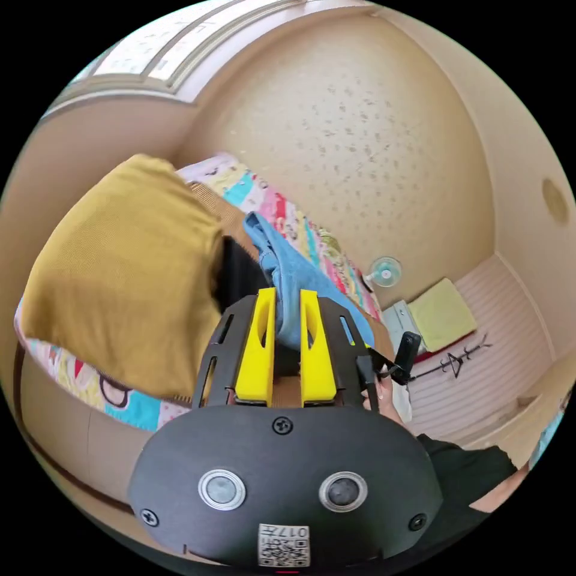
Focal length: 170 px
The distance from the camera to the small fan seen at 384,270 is 6.4 feet.
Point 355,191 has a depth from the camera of 5.1 feet.
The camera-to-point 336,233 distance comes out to 6.3 feet.
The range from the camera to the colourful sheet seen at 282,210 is 4.4 feet.
